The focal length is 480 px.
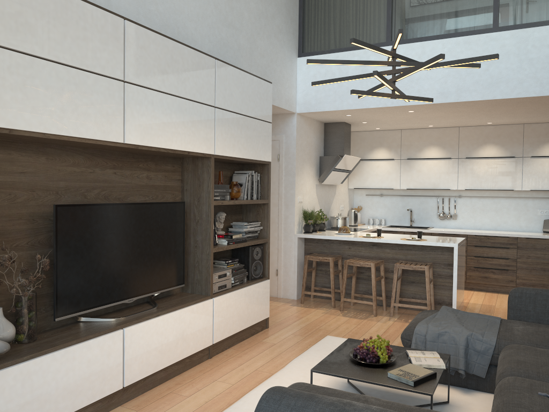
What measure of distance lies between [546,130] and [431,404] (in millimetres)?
5465

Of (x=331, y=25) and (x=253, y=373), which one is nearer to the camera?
(x=253, y=373)

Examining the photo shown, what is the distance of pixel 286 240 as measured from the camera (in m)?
6.19

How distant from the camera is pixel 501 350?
325 centimetres

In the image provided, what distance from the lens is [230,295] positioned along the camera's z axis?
418 centimetres

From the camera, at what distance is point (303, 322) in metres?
5.10

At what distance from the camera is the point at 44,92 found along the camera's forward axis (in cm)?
250

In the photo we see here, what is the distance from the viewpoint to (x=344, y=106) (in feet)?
19.0

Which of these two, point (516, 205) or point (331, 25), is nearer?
point (331, 25)

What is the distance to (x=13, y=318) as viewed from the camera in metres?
2.74

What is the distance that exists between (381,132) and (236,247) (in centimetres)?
428

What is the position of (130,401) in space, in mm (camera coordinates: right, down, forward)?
(-955, 1292, 3144)

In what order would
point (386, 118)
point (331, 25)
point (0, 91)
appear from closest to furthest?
point (0, 91) < point (331, 25) < point (386, 118)

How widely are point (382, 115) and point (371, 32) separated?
1.04m

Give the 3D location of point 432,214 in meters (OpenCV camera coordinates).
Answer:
(2.54, 0.14, 7.65)

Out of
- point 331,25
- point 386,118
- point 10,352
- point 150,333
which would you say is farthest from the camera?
point 386,118

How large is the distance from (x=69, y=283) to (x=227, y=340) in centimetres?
170

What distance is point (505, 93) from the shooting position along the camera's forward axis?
4.97m

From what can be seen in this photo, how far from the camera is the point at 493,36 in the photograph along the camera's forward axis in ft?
16.4

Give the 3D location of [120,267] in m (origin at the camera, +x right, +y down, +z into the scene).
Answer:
(-1.06, 0.43, 3.28)

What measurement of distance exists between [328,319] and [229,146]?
2314 mm

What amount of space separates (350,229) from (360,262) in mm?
1412

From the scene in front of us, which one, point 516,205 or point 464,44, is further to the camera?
point 516,205
